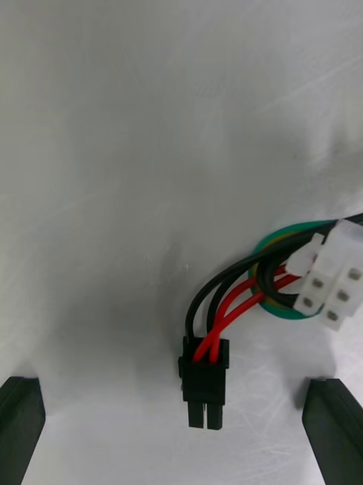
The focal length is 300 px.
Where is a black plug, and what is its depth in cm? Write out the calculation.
Position in the image: (198, 384)
Opposite edges: (182, 381), (225, 385)
Apparent span = √((225 - 182)² + (385 - 381)²) = 43 px
True span ≈ 1.2 cm
Depth = focal length × true span / apparent span = 300 × 1.2 / 43 = 8.4 cm
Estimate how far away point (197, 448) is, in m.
0.110
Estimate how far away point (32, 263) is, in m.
0.082
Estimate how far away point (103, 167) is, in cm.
7.4
